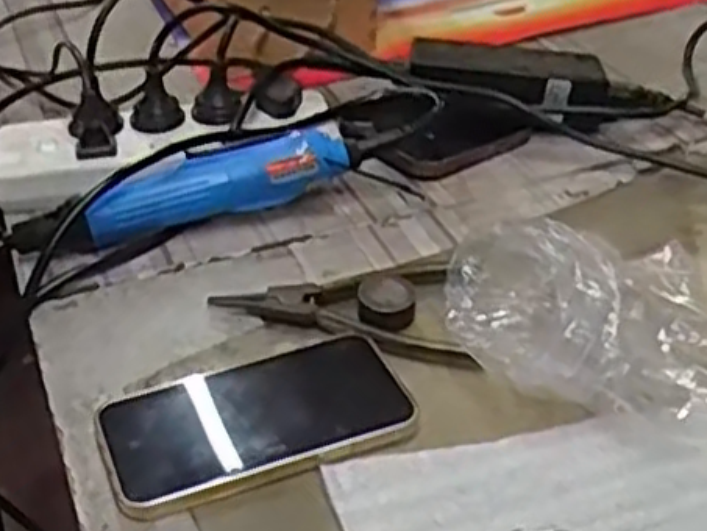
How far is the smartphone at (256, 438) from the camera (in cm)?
48.6
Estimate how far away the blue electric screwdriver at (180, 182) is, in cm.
60.9
